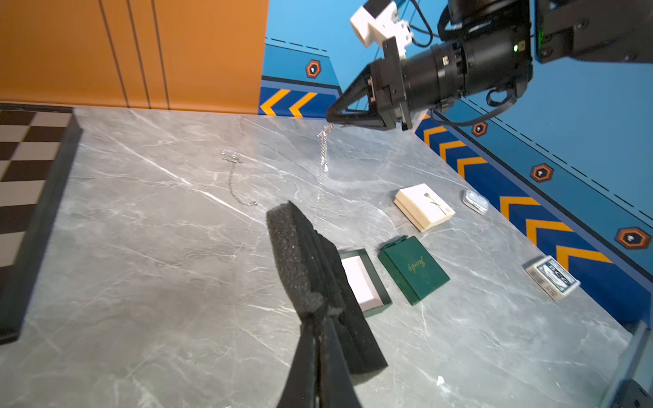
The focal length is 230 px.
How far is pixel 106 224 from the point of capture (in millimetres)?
292

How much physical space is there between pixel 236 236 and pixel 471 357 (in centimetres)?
36.7

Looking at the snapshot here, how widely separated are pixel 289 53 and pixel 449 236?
53.7 centimetres

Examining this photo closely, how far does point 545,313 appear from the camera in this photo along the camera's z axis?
0.41 m

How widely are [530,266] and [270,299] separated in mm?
529

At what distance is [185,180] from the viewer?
1.230 ft

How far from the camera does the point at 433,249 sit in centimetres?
44.1

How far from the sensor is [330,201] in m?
0.45

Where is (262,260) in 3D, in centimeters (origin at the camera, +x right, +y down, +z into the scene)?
(-8.1, 8.0, 32.1)

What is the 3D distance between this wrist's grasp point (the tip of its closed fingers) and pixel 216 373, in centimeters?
20.1

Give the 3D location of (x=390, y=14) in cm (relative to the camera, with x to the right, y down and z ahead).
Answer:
(8.2, -20.2, 26.5)

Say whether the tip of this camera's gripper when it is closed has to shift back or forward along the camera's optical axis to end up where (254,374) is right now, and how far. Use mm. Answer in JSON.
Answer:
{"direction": "forward", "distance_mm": 140}

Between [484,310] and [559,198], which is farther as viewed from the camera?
[559,198]

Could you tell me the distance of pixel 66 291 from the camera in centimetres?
23.5

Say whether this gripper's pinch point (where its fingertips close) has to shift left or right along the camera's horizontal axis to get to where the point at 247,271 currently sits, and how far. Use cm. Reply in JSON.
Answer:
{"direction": "left", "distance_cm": 9.6}

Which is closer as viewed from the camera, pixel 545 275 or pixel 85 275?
pixel 85 275

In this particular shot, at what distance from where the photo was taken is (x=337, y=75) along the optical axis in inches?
25.54

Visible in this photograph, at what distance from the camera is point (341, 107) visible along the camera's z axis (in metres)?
0.29

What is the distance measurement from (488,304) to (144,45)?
2.490 feet

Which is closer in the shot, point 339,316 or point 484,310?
point 339,316

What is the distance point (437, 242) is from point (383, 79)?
343 millimetres

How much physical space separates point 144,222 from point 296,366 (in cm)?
33.2

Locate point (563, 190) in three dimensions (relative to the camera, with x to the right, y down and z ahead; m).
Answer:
(0.596, -0.021, 0.559)

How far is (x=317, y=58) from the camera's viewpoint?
593 millimetres

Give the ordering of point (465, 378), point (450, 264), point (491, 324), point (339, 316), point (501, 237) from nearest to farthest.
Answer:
point (339, 316)
point (465, 378)
point (491, 324)
point (450, 264)
point (501, 237)

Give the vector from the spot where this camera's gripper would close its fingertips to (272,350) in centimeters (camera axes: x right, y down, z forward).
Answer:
(-5.2, 10.6, 15.9)

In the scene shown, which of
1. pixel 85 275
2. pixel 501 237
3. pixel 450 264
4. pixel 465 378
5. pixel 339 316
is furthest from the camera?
pixel 501 237
